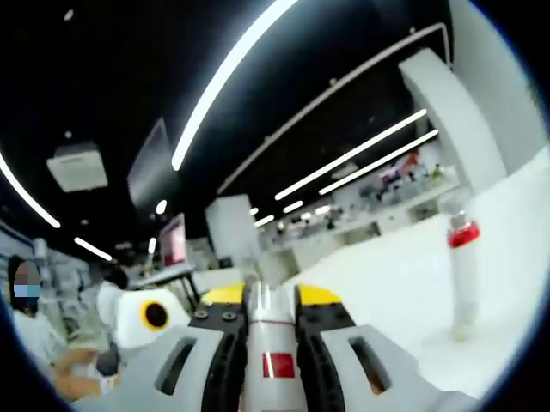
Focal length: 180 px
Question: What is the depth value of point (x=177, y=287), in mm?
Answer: Point (x=177, y=287) sits about 1506 mm away.

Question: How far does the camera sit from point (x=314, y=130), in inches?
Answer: 128 in.

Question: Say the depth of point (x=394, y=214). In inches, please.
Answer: It's roughly 75 in from the lens.

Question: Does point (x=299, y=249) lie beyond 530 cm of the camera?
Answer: nope

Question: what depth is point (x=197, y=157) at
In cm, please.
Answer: 316 cm or so.

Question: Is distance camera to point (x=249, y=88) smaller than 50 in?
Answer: nope

